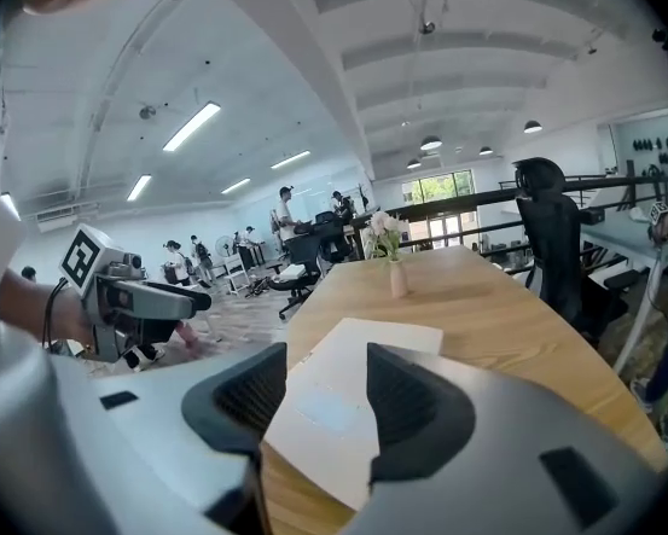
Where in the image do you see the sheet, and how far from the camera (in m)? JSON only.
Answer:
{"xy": [356, 343], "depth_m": 0.381}

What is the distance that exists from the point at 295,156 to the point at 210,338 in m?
4.567

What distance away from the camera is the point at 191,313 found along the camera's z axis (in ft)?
0.543

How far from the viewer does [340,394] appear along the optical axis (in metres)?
0.265

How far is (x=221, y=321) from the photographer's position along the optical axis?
2507mm

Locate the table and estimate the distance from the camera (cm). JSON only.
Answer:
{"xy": [486, 313], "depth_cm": 40.0}

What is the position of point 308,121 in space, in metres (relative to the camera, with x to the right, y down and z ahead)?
(-0.628, -3.756, 3.845)

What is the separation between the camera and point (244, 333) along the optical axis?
6.733ft

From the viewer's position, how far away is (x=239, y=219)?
230.01 inches

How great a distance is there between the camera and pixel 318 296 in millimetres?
795

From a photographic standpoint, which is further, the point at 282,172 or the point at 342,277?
the point at 282,172

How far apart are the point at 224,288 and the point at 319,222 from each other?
3.425 m

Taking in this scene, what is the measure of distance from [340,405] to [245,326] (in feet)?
7.838

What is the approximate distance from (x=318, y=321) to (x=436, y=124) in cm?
712.5

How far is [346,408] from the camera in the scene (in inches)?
9.33

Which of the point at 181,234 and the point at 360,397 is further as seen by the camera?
the point at 181,234

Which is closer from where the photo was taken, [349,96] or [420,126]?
[349,96]

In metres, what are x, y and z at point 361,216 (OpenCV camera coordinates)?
(0.190, -0.342, 1.195)

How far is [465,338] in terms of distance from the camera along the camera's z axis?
35.3 cm
